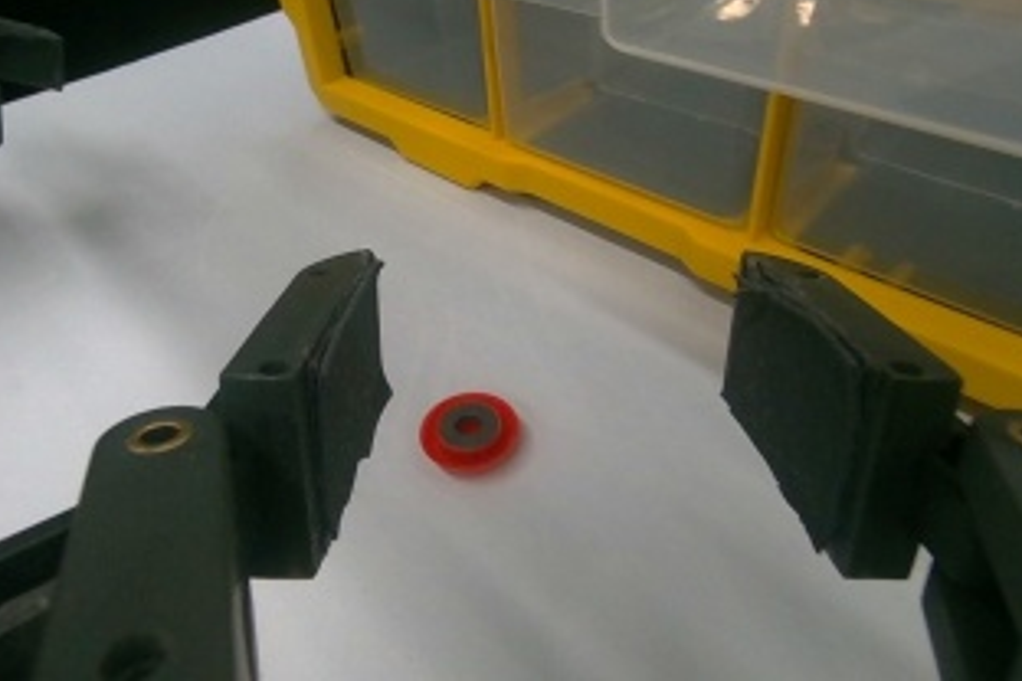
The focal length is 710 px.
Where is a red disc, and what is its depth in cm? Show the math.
Location: (470, 430)
Edge pixels: (420, 433), (519, 433)
Apparent size = 519 - 420 = 99 px
Actual size ≈ 2.9 cm
Distance from the camera = focal length · actual size / apparent size = 710 · 2.9 / 99 = 20.8 cm
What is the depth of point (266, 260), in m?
0.29
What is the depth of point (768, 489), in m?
0.19
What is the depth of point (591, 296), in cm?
26.1
